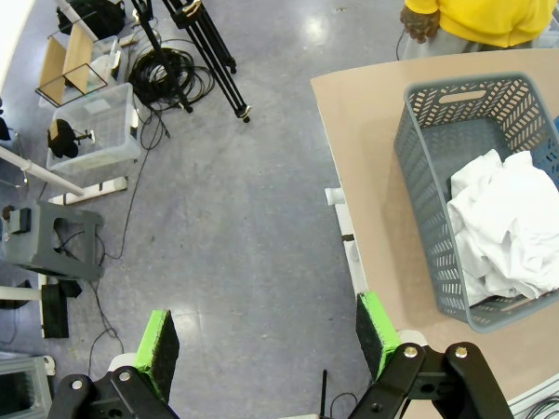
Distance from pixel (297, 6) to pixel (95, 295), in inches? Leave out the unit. 73
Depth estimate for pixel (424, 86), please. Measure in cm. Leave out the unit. 38
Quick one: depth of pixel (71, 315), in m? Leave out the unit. 1.42
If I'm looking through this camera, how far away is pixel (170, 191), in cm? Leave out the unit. 148
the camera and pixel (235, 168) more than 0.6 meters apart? Yep.
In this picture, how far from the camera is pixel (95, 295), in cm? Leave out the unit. 143
